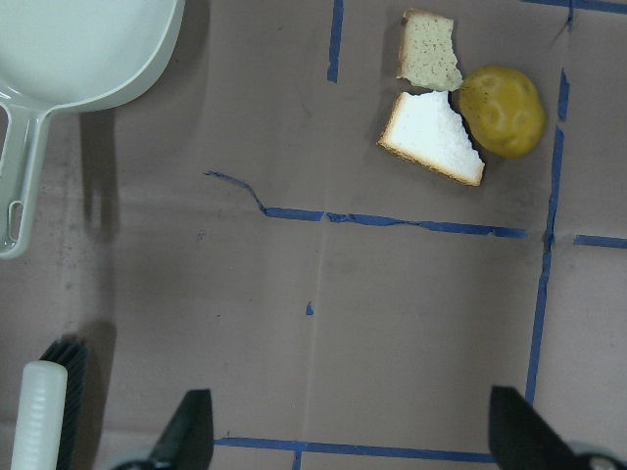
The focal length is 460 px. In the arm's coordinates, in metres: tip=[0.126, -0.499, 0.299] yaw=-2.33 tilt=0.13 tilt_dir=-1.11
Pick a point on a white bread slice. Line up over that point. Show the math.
White bread slice: at (425, 132)
Going straight down, the gripper lands at: (315, 295)
Gap right in the image ≈ 0.110 m
Gap up in the image ≈ 0.159 m
Image right, in the arm's axes = (cos(yaw), sin(yaw)) = (cos(-2.33), sin(-2.33)) = (-0.688, -0.725)
Image up, in the arm's axes = (-sin(yaw), cos(yaw)) = (0.725, -0.688)
Move = gap right * image right + gap up * image up = 0.110 * (-0.688, -0.725) + 0.159 * (0.725, -0.688) = (0.040, -0.189) m
New position = tip + move = (0.126, -0.499) + (0.040, -0.189) = (0.166, -0.688) m
Length of the move = sqrt(0.040^2 + (-0.189)^2) = 0.193 m
Lined up already (within 0.02 m)? 0.193 >= 0.02, so no
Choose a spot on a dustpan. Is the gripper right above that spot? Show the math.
Dustpan: at (76, 56)
Going straight down, the gripper lands at: (315, 295)
Gap right in the image ≈ -0.228 m
Gap up in the image ≈ 0.242 m
Image right, in the arm's axes = (cos(yaw), sin(yaw)) = (cos(-2.33), sin(-2.33)) = (-0.688, -0.725)
Image up, in the arm's axes = (-sin(yaw), cos(yaw)) = (0.725, -0.688)
Move = gap right * image right + gap up * image up = -0.228 * (-0.688, -0.725) + 0.242 * (0.725, -0.688) = (0.332, -0.001) m
New position = tip + move = (0.126, -0.499) + (0.332, -0.001) = (0.458, -0.500) m
Length of the move = sqrt(0.332^2 + (-0.001)^2) = 0.332 m
Lined up (within 0.02 m)? 0.332 >= 0.02, so no
